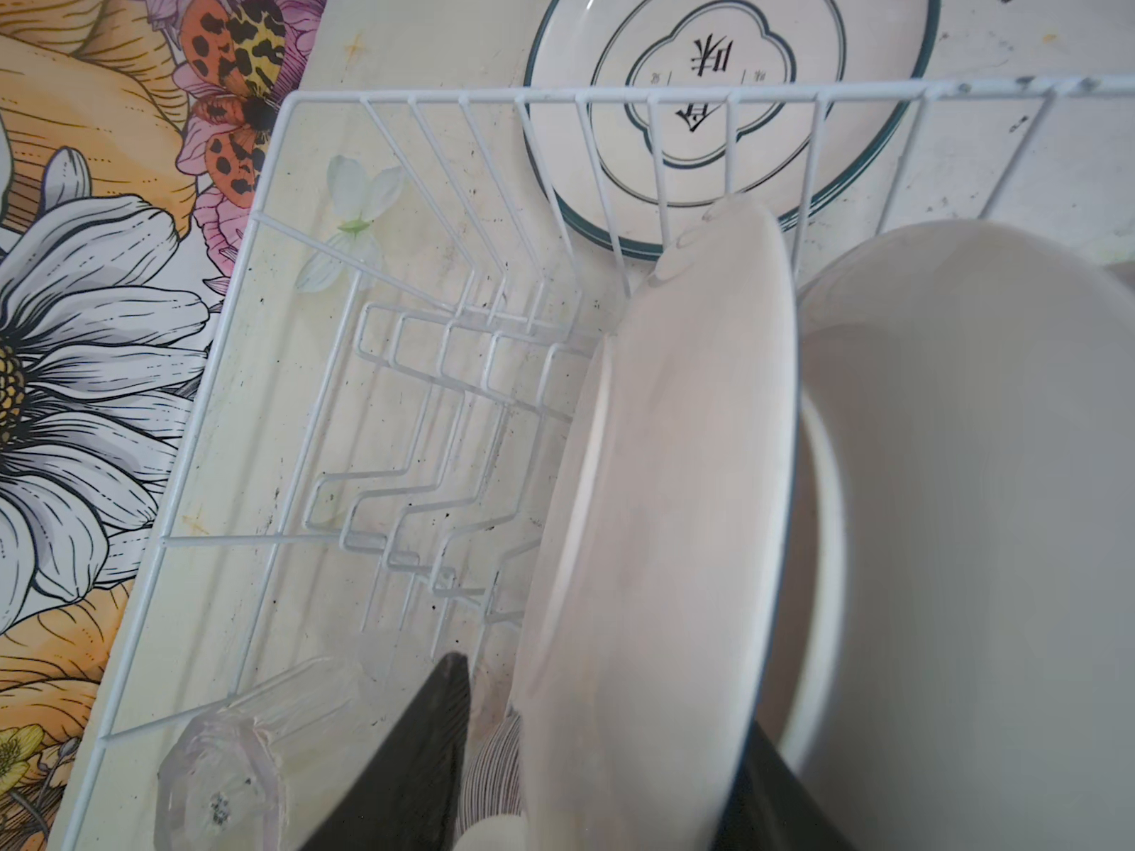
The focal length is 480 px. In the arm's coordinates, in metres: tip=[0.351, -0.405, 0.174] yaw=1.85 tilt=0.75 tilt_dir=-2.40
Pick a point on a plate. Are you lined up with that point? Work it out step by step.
Plate: pixel (604, 42)
Going straight down, the gripper lands at: (694, 579)
Error right in the picture ≈ -0.031 m
Error up in the picture ≈ 0.277 m
Picture right, in the arm's axes = (cos(yaw), sin(yaw)) = (cos(1.85), sin(1.85)) = (-0.276, 0.961)
Picture up, in the arm's axes = (-sin(yaw), cos(yaw)) = (-0.961, -0.276)
Move = error right · picture right + error up · picture up = -0.031 · (-0.276, 0.961) + 0.277 · (-0.961, -0.276) = (-0.258, -0.106) m
Goal = tip + move = (0.351, -0.405) + (-0.258, -0.106) = (0.093, -0.511) m
Distance to move = √((-0.258)² + (-0.106)²) = 0.279 m
Lined up (within 0.02 m)? 0.279 ≥ 0.02, so no
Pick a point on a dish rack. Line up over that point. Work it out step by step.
Dish rack: pixel (482, 326)
Going straight down, the gripper lands at: (694, 579)
Error right in the picture ≈ -0.123 m
Error up in the picture ≈ 0.138 m
Picture right, in the arm's axes = (cos(yaw), sin(yaw)) = (cos(1.85), sin(1.85)) = (-0.276, 0.961)
Picture up, in the arm's axes = (-sin(yaw), cos(yaw)) = (-0.961, -0.276)
Move = error right · picture right + error up · picture up = -0.123 · (-0.276, 0.961) + 0.138 · (-0.961, -0.276) = (-0.099, -0.156) m
Goal = tip + move = (0.351, -0.405) + (-0.099, -0.156) = (0.252, -0.561) m
Distance to move = √((-0.099)² + (-0.156)²) = 0.185 m
Lined up already (within 0.02 m)? 0.185 ≥ 0.02, so no
